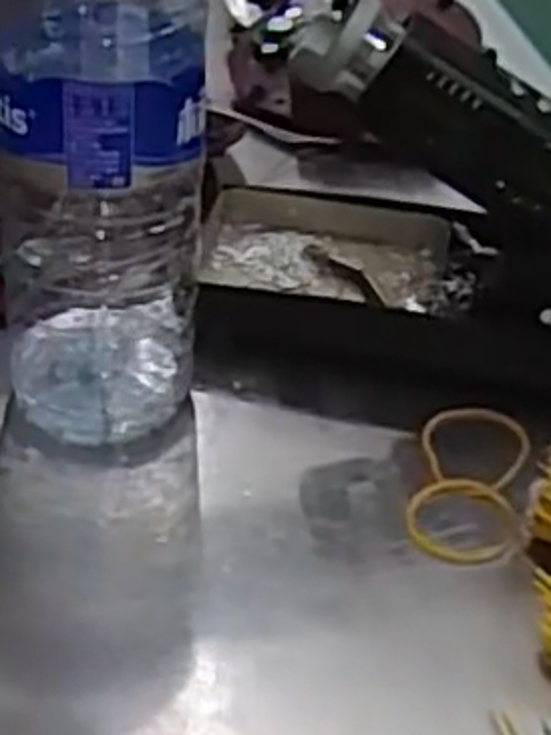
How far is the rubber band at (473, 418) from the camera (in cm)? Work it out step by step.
Edges: (420, 447), (531, 447)
Real span ≈ 3.6 cm
Apparent span = 531 − 420 = 111 px
Focal length ≈ 1180 px
Distance from the camera = focal length × real span / apparent span = 1180 × 3.6 / 111 = 38.3 cm
